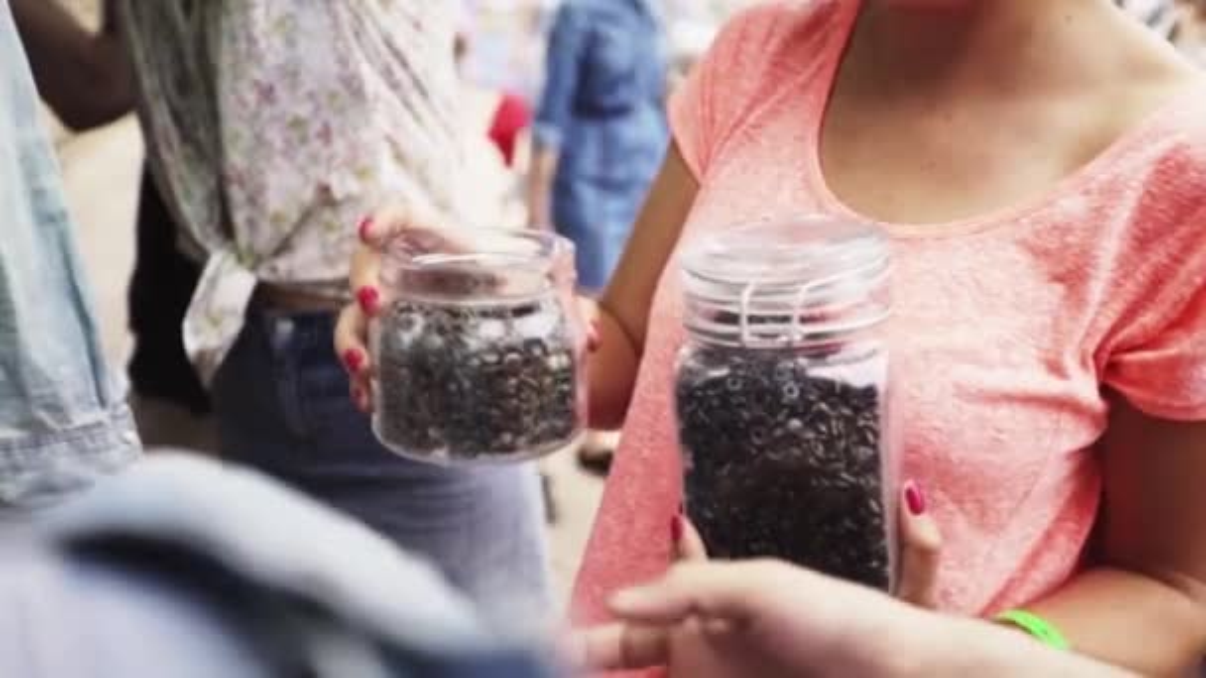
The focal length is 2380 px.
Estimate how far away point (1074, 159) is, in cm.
119.9
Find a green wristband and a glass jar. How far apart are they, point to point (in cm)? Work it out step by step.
Green wristband: pixel (1036, 629), depth ≈ 115.7 cm
Glass jar: pixel (792, 397), depth ≈ 112.0 cm
Gap in the image plane ≈ 16.7 cm
Depth gap = 115.7 - 112.0 = 3.7 cm
Distance = √(gap in the image plane² + depth gap²) = √(16.7² + 3.7²) = 17.1 cm
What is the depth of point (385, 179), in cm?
159.9
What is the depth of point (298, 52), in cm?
158.0
